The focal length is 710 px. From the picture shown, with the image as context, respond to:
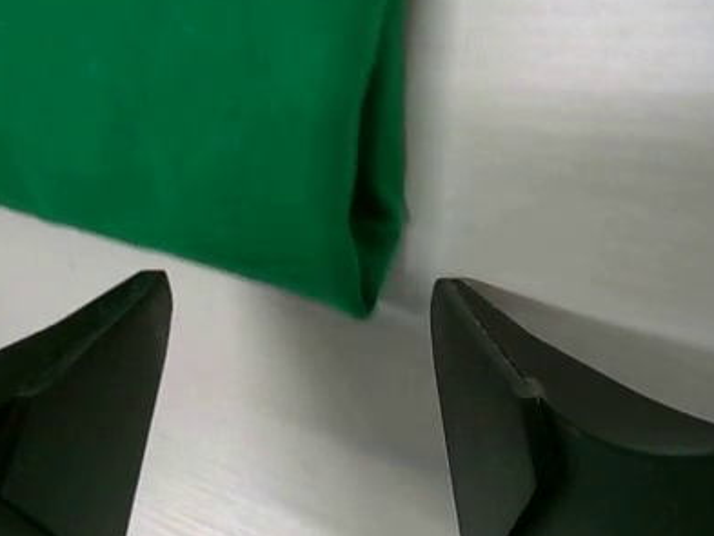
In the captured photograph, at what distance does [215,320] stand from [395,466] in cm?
6.0

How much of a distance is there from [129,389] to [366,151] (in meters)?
0.066

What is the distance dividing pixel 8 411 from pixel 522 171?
9.6 centimetres

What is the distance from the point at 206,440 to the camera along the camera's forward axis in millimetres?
209

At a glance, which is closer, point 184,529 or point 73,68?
point 73,68

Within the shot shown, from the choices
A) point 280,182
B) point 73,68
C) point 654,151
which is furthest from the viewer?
point 73,68

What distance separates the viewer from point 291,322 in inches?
6.97

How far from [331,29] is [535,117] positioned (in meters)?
0.044

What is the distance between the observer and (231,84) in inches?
6.25

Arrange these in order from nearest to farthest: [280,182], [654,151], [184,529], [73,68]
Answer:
[654,151] < [280,182] < [73,68] < [184,529]

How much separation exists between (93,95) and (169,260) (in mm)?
48

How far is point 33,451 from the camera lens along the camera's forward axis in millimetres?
87

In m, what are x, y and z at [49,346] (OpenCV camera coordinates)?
(-0.045, 0.011, 0.103)

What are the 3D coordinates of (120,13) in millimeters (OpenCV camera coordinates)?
(-58, -63, 169)

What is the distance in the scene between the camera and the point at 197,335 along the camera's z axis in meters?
0.196

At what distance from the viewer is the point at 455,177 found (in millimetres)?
143

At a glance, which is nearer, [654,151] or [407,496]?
[654,151]

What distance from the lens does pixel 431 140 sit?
143mm

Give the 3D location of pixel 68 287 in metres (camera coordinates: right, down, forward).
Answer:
(-0.091, 0.006, 0.222)

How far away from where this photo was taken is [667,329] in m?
0.132

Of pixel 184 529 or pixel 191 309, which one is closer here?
pixel 191 309

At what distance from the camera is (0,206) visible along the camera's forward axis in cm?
22.5

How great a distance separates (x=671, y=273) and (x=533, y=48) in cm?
4.7
